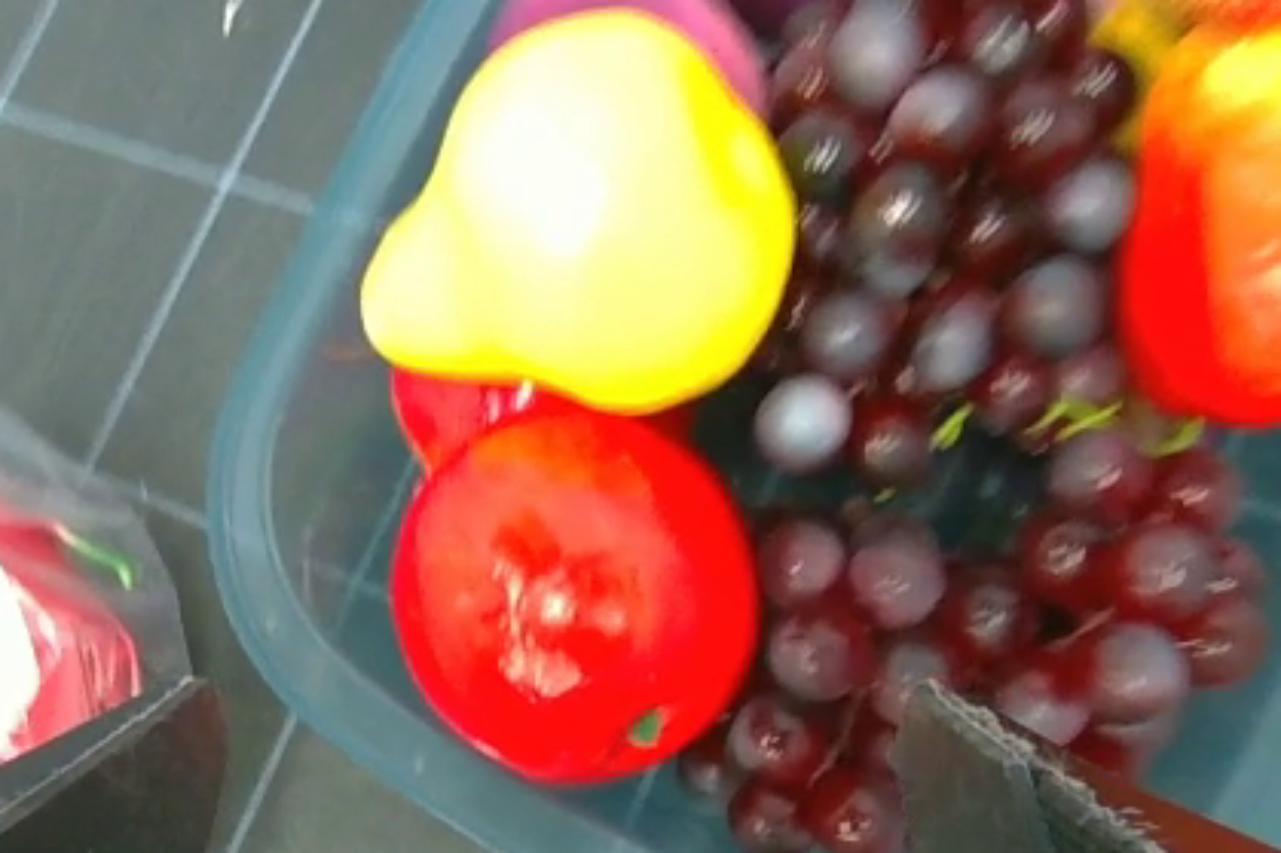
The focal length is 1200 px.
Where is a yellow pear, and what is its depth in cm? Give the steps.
Location: (579, 209)
Endpoints: (440, 143), (767, 324)
Apparent size = sqrt((767 - 440)^2 + (324 - 143)^2) = 374 px
Physical size: about 7.1 cm
Distance = focal length * physical size / apparent size = 1200 * 7.1 / 374 = 22.8 cm
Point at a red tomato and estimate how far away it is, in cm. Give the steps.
Location: (573, 591)
Endpoints: (441, 459), (707, 725)
Apparent size = sqrt((707 - 441)^2 + (725 - 459)^2) = 376 px
Physical size: about 7.8 cm
Distance = focal length * physical size / apparent size = 1200 * 7.8 / 376 = 24.9 cm
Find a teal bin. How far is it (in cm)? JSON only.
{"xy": [282, 579], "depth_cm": 28.1}
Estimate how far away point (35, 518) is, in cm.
33.8
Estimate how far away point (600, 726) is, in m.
0.240
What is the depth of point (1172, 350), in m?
0.233
